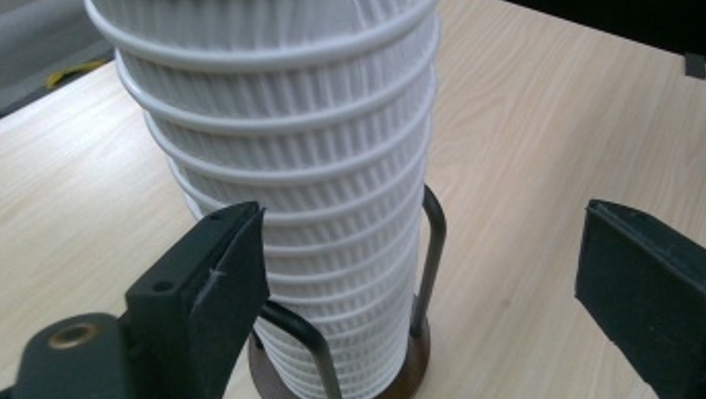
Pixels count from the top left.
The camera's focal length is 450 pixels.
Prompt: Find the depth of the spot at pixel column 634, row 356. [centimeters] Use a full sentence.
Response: The distance from the camera to the spot at pixel column 634, row 356 is 6.9 centimeters.

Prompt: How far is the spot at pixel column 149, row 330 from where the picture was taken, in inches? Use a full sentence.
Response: The spot at pixel column 149, row 330 is at a depth of 2.6 inches.

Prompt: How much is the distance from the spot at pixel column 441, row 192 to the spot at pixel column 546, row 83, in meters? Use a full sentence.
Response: distance from the spot at pixel column 441, row 192 to the spot at pixel column 546, row 83 is roughly 0.192 meters

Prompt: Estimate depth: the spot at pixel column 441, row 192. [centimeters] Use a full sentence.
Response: The camera sees the spot at pixel column 441, row 192 at a depth of 35.1 centimeters.

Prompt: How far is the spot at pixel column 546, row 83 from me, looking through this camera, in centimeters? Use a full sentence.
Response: The camera is separated from the spot at pixel column 546, row 83 by 44.2 centimeters.

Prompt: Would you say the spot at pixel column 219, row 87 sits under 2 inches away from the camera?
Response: no

